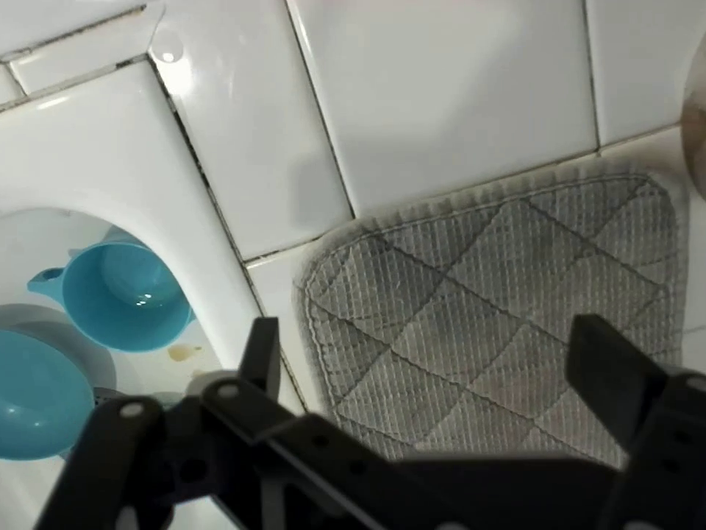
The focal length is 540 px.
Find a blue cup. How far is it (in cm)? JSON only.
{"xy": [129, 294], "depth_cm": 44.9}
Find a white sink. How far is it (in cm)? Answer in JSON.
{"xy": [72, 154], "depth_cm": 22.5}
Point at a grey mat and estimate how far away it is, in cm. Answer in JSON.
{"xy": [485, 294], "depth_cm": 25.1}
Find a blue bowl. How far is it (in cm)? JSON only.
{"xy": [3, 394], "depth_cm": 48.7}
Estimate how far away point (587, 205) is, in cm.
23.5
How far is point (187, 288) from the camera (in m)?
0.256
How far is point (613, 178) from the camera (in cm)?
23.0
